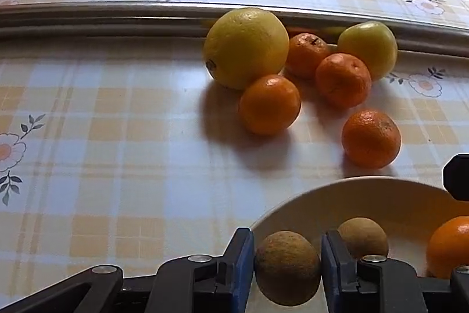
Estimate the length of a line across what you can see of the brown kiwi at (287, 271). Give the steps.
True size ≈ 2.4 cm
Edges: (287, 231), (287, 306)
Apparent size = 306 - 231 = 75 px
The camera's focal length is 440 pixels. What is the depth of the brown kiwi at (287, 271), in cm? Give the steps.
Depth = focal length · true size / apparent size = 440 · 2.4 / 75 = 14.1 cm
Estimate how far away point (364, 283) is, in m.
0.104
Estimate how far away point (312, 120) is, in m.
0.296
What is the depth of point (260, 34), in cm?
27.0
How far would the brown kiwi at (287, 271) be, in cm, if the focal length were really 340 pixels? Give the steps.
Depth = focal length · true size / apparent size = 340 · 2.4 / 75 = 10.9 cm
